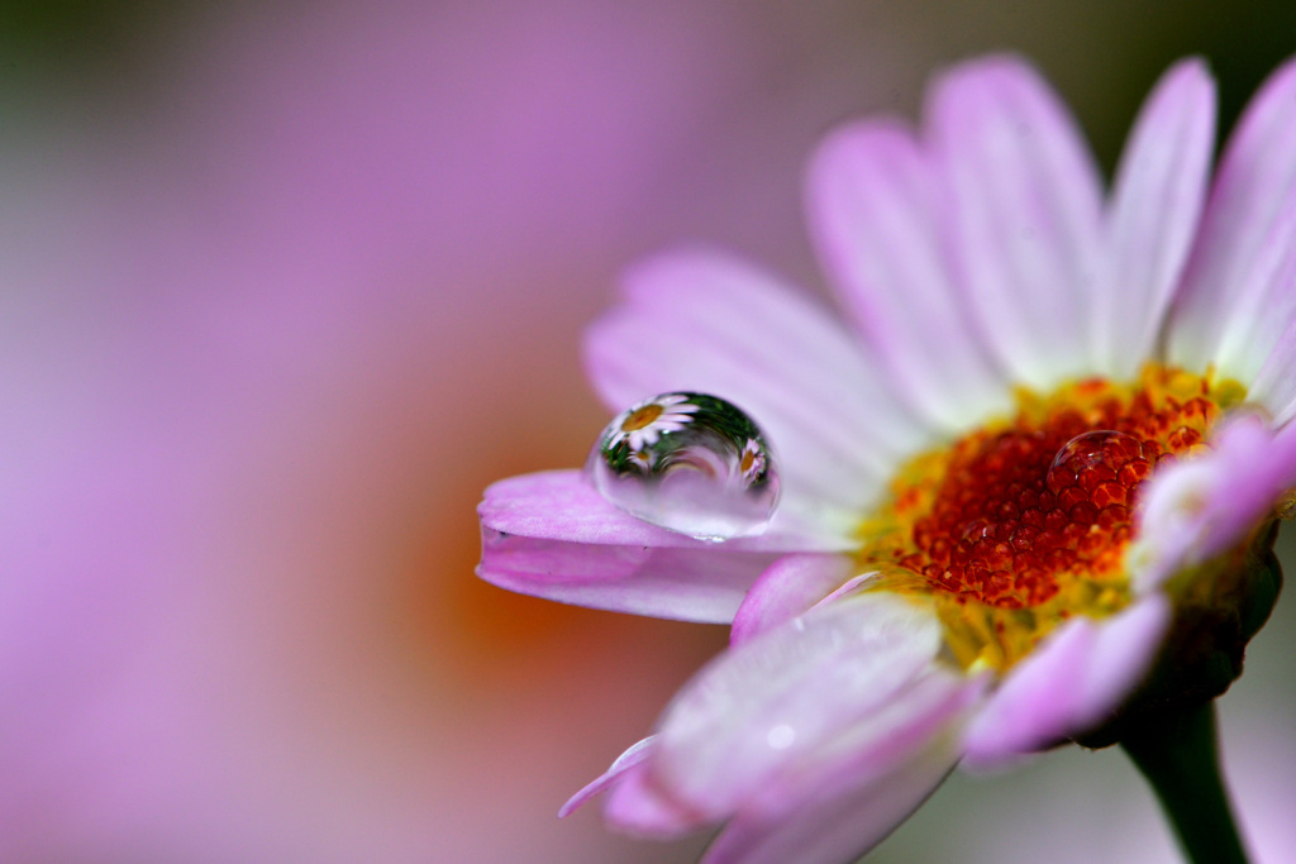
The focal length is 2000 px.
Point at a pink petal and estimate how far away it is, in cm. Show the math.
Position in the image: (757, 373)
Endpoints: (625, 285), (895, 464)
Size in pixels = √((895 - 625)² + (464 - 285)²) = 324 px
Physical size ≈ 1.1 cm
Distance = focal length · physical size / size in pixels = 2000 · 1.1 / 324 = 6.8 cm
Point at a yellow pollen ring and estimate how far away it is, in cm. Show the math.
Position in the image: (1035, 507)
Endpoints: (911, 593), (1210, 376)
Size in pixels = √((1210 - 911)² + (593 - 376)²) = 369 px
Physical size ≈ 1.1 cm
Distance = focal length · physical size / size in pixels = 2000 · 1.1 / 369 = 6.0 cm
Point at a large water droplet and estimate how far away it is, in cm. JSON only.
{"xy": [689, 467], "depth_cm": 5.4}
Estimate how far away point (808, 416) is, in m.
0.070
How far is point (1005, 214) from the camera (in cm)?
6.9
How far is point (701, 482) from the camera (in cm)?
5.4
